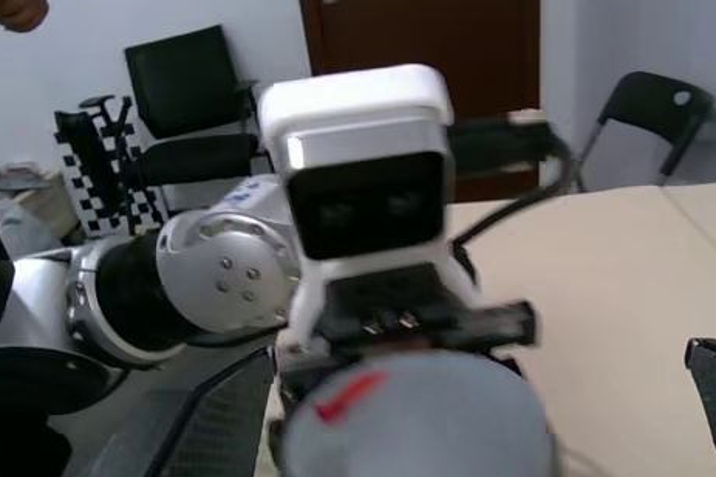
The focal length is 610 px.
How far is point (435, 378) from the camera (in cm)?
12.1
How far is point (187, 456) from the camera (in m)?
0.068
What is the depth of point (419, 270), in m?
0.186
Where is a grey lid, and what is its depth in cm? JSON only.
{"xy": [435, 463], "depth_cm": 10.4}
